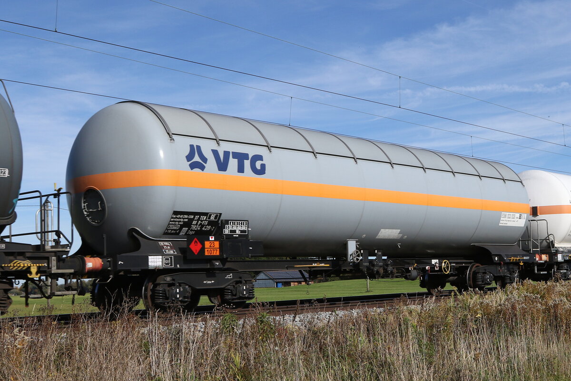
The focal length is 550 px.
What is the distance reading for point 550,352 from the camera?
7707 mm

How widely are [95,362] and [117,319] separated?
70.7 inches

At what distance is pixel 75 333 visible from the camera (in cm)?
714

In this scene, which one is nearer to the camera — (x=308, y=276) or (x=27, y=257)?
(x=27, y=257)

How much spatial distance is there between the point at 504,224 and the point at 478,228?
133 centimetres

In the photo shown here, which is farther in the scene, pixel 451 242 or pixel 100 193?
pixel 451 242

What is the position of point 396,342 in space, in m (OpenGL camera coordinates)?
(1.51, -2.06, -7.50)

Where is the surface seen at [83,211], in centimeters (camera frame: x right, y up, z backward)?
(-393, -41, -1075)

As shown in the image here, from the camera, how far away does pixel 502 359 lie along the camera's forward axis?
7059 millimetres

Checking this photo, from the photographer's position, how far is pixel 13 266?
342 inches

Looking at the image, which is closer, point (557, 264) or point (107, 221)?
point (107, 221)

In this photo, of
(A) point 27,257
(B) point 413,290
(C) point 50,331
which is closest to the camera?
(C) point 50,331

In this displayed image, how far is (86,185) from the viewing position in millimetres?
10617

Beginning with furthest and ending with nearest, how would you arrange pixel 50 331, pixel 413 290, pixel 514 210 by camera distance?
1. pixel 413 290
2. pixel 514 210
3. pixel 50 331

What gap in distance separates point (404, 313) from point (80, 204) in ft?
21.1

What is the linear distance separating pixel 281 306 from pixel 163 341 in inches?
236

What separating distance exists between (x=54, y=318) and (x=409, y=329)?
6334 millimetres

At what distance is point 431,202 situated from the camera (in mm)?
14445

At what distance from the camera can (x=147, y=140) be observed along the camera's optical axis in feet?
33.1

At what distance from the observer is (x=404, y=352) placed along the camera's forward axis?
691 centimetres

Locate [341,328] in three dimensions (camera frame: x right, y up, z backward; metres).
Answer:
(0.83, -2.02, -8.09)

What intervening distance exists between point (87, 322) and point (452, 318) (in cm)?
551

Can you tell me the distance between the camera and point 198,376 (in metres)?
6.37
